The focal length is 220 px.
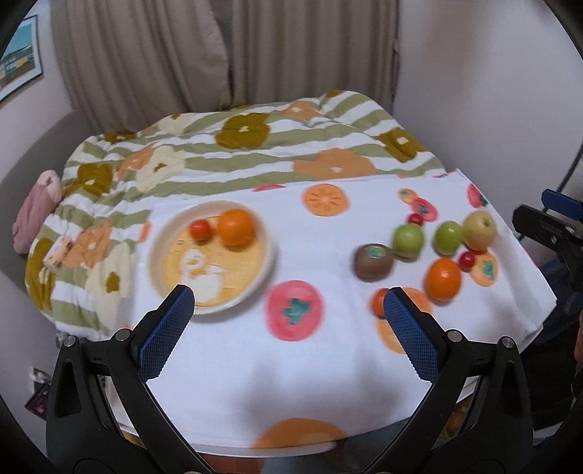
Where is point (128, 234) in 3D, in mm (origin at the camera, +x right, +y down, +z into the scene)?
(-549, 39, 620)

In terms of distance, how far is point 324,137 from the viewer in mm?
830

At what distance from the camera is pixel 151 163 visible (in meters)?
0.83

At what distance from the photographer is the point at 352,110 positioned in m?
0.98

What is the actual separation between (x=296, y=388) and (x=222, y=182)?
26.75 inches

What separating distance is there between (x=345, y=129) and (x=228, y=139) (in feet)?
1.62

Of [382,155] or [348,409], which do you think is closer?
[348,409]

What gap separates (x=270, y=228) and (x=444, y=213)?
336mm

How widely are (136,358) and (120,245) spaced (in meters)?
0.73

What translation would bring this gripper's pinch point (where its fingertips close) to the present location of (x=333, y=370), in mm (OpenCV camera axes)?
(51, 136, 86)

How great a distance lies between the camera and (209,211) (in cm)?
36.6

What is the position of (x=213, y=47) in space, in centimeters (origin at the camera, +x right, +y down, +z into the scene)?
(-36.7, -84.8, 78.8)

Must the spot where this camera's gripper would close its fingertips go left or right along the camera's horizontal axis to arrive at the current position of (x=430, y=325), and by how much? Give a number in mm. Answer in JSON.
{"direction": "right", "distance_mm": 57}

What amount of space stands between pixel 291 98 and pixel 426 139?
835mm

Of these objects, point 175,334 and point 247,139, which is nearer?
point 175,334

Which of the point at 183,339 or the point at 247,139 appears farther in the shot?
the point at 247,139

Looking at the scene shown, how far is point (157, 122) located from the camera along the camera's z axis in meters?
1.10

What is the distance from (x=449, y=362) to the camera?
50 millimetres

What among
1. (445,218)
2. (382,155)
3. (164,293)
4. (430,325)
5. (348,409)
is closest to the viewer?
(430,325)

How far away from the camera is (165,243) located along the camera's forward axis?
328 millimetres

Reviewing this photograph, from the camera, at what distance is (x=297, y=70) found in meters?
1.10

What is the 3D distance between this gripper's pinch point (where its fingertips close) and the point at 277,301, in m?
0.17

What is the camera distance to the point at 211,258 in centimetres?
32.1

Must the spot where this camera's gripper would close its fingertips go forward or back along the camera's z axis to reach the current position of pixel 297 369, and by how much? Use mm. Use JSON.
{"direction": "forward", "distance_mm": 91}

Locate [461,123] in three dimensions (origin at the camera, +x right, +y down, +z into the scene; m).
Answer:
(0.783, -0.456, 0.725)

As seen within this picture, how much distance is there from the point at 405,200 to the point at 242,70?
1.11m

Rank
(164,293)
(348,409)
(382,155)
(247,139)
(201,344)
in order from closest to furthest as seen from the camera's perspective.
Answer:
(348,409)
(201,344)
(164,293)
(382,155)
(247,139)
